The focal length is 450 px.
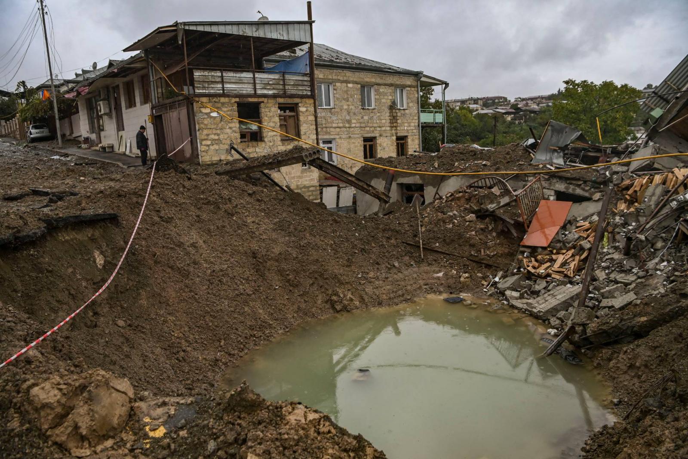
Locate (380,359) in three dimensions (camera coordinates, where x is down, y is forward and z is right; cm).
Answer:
(234, 813, 66)

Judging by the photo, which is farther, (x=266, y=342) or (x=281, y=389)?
(x=266, y=342)

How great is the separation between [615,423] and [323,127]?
1909 centimetres

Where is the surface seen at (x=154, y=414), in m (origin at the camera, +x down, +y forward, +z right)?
(1.75, 4.26, -1.79)

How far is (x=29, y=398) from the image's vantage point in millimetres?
3900

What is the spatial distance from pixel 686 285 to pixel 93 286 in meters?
10.00

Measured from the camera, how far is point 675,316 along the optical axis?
24.0 ft

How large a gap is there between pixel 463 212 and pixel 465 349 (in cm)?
588

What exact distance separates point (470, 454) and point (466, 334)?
12.0 feet

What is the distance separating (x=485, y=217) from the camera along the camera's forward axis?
515 inches

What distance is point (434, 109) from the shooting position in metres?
33.2

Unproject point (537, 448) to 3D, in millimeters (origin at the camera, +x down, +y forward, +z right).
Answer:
(2746, 5688, 2430)

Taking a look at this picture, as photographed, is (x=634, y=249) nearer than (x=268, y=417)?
No

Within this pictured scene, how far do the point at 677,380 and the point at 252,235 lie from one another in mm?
8549

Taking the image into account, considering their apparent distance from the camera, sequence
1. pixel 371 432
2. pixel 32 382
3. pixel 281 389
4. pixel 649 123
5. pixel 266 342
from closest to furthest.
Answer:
pixel 32 382 < pixel 371 432 < pixel 281 389 < pixel 266 342 < pixel 649 123

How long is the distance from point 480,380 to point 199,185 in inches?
319

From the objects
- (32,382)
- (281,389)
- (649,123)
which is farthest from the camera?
(649,123)

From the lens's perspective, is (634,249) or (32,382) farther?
(634,249)

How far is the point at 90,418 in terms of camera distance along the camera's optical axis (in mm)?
3891

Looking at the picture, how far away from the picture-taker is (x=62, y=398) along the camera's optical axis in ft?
12.9

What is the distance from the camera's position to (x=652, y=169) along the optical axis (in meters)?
11.8

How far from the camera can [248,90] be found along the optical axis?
17422mm

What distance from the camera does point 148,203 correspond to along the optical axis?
32.3ft
